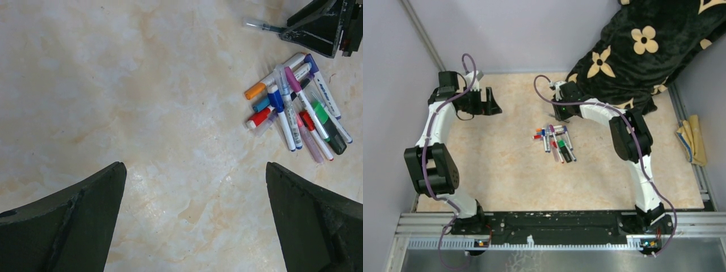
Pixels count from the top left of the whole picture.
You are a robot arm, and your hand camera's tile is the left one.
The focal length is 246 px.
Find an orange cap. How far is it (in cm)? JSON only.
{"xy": [254, 90], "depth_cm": 34.0}
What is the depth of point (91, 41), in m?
0.268
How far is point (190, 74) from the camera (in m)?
0.313
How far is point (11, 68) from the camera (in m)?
0.242
